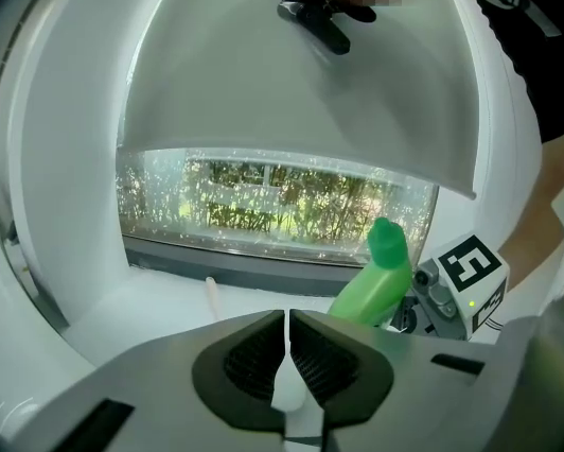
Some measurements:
Depth to the point at (226,296), please. Roughly is fine. Say it as you would aloud.
three hundred thirty-four millimetres

The white ledge at pixel (161,308) is how far from the camera? Roughly is fine. Say it as you would aloud.
two hundred sixty millimetres

With the point at (222,262) as zero, what's the depth of the point at (206,161)? Roughly is fine. Say it as you would aloud.
ninety-four millimetres

Tell me the distance from the camera to the point at (281,160). Roughly is fine. Say it as you would aloud.
four hundred sixty-five millimetres

Which is nearer to the camera, would you say: the point at (148,239) or the point at (162,324)?
the point at (162,324)

Is the point at (348,178) less than 300 millimetres out from the lens?
no

